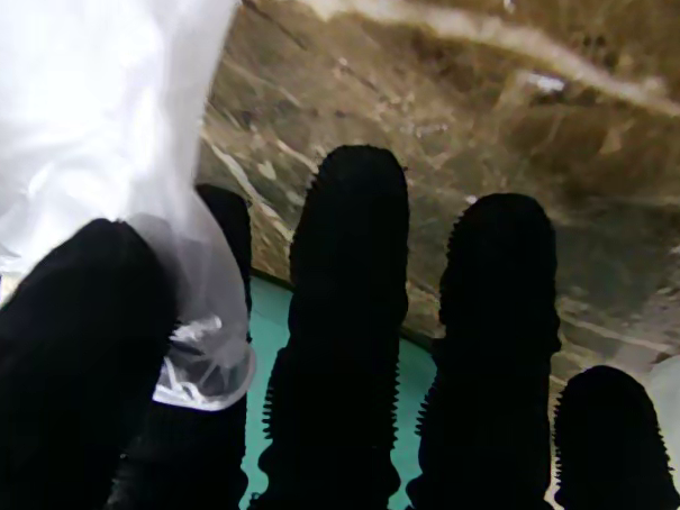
Compare pixel [654, 81] with pixel [392, 65]: which one is closer to the camera?
Answer: pixel [654, 81]
Compare pixel [229, 89] with pixel [336, 46]: which one is closer to the camera?
Answer: pixel [336, 46]
Compare pixel [410, 137] with pixel [502, 438]: which one is closer to the camera?
Answer: pixel [502, 438]
Depth reading at pixel [390, 46]? Report lengths in inches.
Answer: 4.3
what's the real distance pixel [502, 438] to pixel [654, 81]
Report lengths in inches.
Answer: 2.3
Let me check the distance from pixel [392, 65] to pixel [410, 137]. Report lengths in inches.
Answer: 0.7
